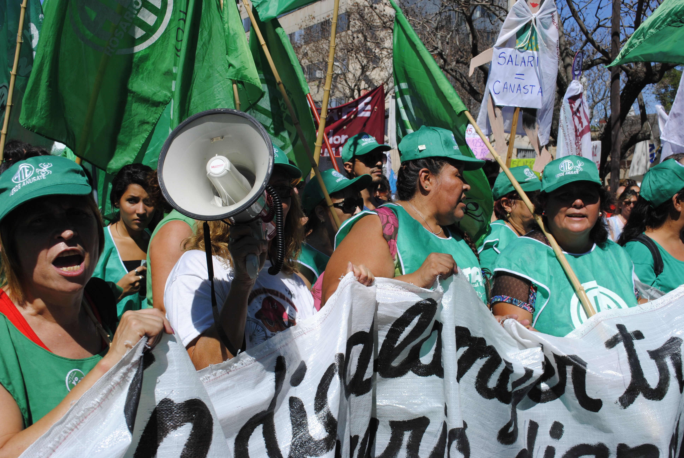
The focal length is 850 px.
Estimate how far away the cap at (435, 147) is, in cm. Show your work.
Opposite edges: (398, 149), (483, 161)
Actual span ~ 23.8 cm
Apparent span = sqrt((483 - 398)**2 + (161 - 149)**2) = 86 px
Depth = focal length * actual span / apparent span = 850 * 23.8 / 86 = 235.2 cm
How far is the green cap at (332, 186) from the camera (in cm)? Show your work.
Opposite edges: (303, 208), (370, 175)
Actual span ~ 24.8 cm
Apparent span = sqrt((370 - 303)**2 + (208 - 175)**2) = 75 px
Depth = focal length * actual span / apparent span = 850 * 24.8 / 75 = 281.1 cm
